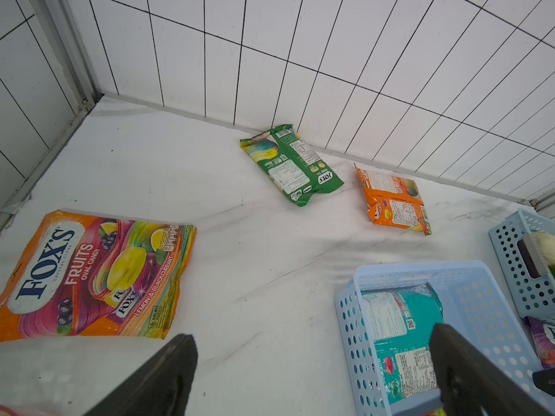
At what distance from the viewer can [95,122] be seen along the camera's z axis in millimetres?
415

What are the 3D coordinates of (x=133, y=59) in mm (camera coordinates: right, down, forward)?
(-239, -234, 421)

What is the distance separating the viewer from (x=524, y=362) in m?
0.280

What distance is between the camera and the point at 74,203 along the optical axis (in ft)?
1.117

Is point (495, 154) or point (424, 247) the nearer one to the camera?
point (424, 247)

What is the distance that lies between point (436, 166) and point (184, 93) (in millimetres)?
601

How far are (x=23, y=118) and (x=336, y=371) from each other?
536 millimetres

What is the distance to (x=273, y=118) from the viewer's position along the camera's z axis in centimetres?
48.7

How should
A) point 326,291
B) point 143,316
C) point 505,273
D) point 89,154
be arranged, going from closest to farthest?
point 143,316
point 326,291
point 89,154
point 505,273

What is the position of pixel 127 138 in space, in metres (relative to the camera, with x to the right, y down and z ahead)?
(-0.243, -0.107, 0.411)

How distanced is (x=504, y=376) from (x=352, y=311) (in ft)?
0.830

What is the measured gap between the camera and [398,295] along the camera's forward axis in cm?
33.0

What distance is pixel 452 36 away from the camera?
0.346 metres

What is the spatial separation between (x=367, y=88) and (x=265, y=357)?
1.455 feet

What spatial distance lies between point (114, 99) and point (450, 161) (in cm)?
73.7

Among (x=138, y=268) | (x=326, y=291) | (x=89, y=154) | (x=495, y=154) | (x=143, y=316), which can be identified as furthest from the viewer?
(x=495, y=154)

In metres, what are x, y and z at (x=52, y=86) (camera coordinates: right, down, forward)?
(-0.338, -0.172, 0.393)

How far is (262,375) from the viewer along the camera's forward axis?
0.919 feet

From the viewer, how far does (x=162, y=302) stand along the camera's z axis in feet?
0.917

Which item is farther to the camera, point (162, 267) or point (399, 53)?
point (399, 53)

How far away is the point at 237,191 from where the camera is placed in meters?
0.407

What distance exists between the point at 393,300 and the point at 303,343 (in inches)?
5.54

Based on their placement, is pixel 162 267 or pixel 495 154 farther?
pixel 495 154
